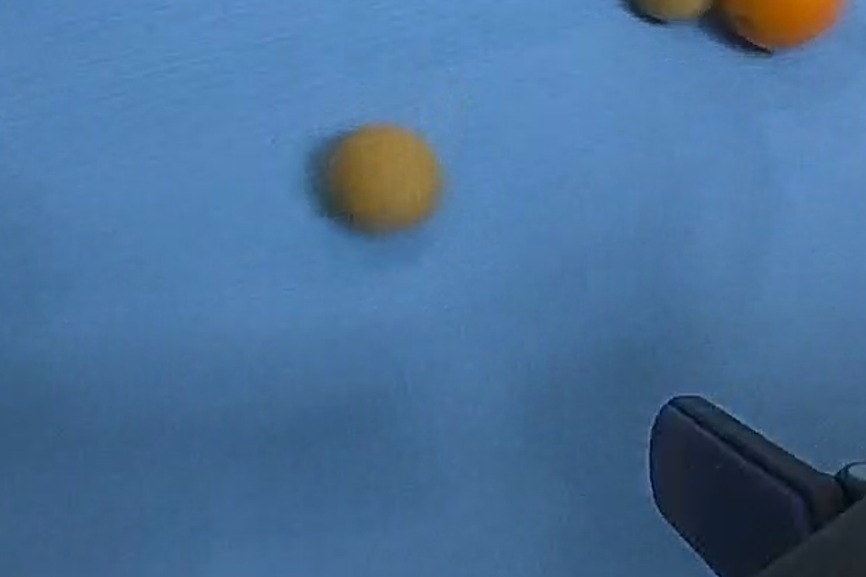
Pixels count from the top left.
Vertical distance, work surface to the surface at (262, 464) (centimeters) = 0
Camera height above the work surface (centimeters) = 24
